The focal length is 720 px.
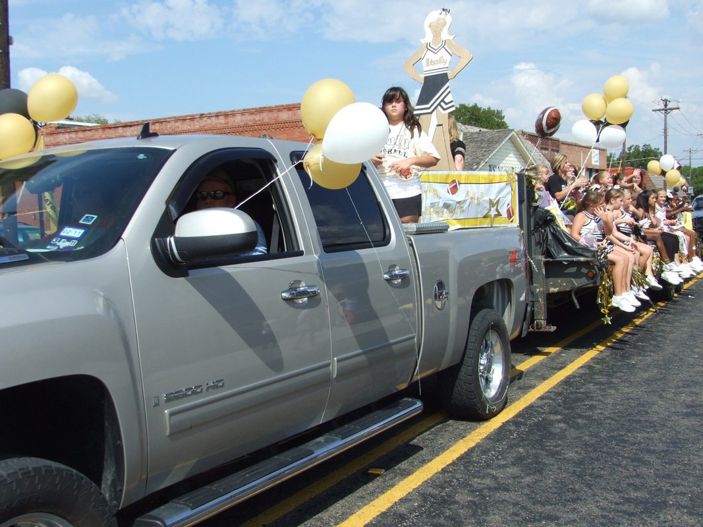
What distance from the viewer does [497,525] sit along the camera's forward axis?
3.69 m

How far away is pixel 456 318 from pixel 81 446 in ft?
8.87

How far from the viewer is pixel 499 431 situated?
16.9ft

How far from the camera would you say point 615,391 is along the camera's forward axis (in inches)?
245

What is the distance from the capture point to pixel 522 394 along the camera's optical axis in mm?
6165

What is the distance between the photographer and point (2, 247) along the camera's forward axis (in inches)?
108

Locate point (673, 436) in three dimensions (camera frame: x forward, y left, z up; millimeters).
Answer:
(5047, -2238, -1202)

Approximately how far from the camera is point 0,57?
1099 cm

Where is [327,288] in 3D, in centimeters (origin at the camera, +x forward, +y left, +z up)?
(353, 12, -12)

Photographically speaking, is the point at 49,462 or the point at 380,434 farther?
the point at 380,434

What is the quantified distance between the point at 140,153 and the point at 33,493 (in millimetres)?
1548

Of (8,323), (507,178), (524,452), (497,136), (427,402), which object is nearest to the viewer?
(8,323)

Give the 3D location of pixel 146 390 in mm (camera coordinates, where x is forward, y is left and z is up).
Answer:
(2598, 743, -462)

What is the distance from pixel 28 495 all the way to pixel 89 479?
36 cm

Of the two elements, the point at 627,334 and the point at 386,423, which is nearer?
the point at 386,423

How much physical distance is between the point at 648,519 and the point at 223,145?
287 centimetres

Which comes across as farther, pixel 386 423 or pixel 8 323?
pixel 386 423

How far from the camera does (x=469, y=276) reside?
4.91 meters

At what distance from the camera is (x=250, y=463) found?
3887 millimetres

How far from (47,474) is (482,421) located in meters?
3.68

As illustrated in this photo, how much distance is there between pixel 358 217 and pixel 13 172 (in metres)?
1.80

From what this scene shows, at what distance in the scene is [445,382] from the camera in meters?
5.12

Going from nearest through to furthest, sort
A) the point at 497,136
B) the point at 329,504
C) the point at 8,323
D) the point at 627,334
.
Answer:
the point at 8,323 → the point at 329,504 → the point at 627,334 → the point at 497,136
